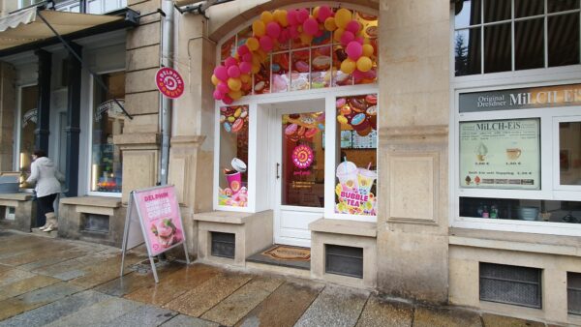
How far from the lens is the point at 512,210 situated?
3812 mm

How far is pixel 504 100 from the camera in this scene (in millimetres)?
3859

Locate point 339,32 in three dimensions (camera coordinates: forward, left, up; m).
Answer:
(4.28, -0.65, 1.75)

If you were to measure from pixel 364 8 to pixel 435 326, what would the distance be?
13.5 ft

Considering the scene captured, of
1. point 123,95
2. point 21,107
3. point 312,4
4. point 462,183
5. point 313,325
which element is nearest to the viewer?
point 313,325

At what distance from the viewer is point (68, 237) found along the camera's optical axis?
6.44 metres

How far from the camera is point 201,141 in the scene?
5.25 metres

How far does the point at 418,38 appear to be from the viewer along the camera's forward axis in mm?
3916

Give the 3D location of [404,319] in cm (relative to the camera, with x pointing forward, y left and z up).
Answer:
(333, -119, -163)

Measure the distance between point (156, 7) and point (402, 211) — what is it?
5295 mm

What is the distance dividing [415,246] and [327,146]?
184 centimetres

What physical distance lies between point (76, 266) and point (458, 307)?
5.33m

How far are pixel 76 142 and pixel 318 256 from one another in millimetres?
6074

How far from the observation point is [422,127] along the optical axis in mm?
3816

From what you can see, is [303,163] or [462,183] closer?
[462,183]

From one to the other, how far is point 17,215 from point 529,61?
9.86 m

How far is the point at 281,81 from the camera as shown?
5270mm

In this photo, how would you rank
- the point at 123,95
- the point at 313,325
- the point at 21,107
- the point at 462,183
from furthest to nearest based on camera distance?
the point at 21,107
the point at 123,95
the point at 462,183
the point at 313,325

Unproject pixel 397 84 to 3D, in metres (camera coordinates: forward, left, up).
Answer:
(3.99, -1.33, 0.98)

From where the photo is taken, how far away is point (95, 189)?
7.17 metres

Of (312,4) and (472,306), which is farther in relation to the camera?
(312,4)

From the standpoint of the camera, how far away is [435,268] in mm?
3684

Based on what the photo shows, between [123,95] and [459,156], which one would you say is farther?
[123,95]
